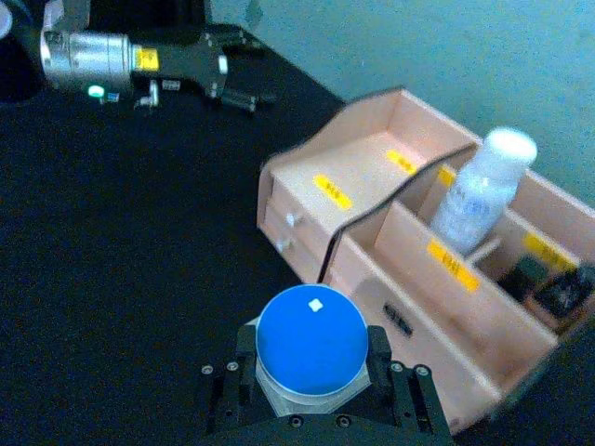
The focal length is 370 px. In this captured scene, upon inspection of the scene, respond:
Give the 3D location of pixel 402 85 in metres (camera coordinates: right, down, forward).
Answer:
(0.163, -0.210, 0.556)

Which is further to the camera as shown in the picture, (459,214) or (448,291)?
(448,291)

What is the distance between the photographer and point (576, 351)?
36.6cm

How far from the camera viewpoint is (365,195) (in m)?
0.363

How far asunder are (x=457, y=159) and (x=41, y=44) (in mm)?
396

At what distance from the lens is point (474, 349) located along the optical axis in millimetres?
306

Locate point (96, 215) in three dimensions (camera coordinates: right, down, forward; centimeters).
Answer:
(-22.3, -0.9, 40.8)

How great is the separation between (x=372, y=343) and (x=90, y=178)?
422mm

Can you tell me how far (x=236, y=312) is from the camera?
0.348 metres

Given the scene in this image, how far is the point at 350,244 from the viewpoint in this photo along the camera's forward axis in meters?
0.306

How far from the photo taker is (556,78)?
0.393 meters

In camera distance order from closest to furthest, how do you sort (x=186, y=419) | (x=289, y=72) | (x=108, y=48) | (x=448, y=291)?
(x=186, y=419) → (x=448, y=291) → (x=108, y=48) → (x=289, y=72)

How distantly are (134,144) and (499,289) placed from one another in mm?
467

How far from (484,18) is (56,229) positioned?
1.776 feet

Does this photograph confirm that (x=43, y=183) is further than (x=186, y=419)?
Yes

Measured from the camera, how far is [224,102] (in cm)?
38.7

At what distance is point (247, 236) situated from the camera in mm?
415

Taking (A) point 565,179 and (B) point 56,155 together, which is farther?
(B) point 56,155

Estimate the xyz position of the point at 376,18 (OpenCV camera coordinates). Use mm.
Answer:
(123, -309, 547)

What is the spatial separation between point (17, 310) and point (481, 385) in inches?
14.97

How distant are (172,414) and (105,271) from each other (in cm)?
15.8

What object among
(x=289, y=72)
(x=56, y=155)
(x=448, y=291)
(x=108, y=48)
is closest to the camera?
(x=448, y=291)

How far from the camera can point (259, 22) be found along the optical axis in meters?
0.789
